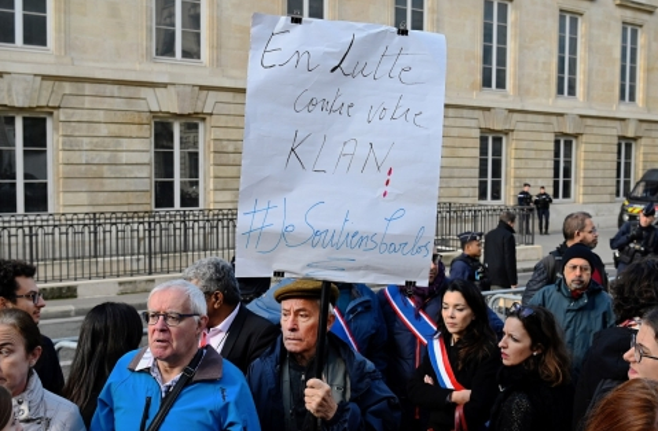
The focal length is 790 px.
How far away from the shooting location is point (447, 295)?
14.7ft

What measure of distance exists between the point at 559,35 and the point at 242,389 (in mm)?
28685

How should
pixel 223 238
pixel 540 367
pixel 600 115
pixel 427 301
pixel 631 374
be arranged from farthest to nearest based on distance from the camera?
pixel 600 115 → pixel 223 238 → pixel 427 301 → pixel 540 367 → pixel 631 374

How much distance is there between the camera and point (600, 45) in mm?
30402

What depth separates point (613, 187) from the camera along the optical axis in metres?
31.2

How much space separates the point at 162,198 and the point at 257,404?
17513mm

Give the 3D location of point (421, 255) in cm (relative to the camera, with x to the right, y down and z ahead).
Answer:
(38, 17, 321)

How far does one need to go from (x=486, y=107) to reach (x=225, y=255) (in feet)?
40.7

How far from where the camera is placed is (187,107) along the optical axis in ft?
66.6

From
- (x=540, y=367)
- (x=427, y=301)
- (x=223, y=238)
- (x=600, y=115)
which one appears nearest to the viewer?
(x=540, y=367)

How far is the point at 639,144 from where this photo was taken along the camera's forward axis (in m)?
32.3

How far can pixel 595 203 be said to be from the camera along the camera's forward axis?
100 ft

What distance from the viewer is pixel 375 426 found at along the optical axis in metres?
3.23

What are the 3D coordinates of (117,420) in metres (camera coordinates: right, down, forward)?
(-0.85, 0.82, 3.14)

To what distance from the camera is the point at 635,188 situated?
2637 centimetres

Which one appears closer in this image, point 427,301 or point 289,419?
point 289,419

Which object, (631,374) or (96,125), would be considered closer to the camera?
(631,374)

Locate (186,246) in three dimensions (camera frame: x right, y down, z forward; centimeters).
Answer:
(-312, 68, 1718)

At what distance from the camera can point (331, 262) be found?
3153 millimetres

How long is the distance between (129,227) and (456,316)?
14.9m

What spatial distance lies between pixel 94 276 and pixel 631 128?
23.4 metres

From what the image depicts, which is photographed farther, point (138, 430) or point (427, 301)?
point (427, 301)

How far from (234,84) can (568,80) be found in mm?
14591
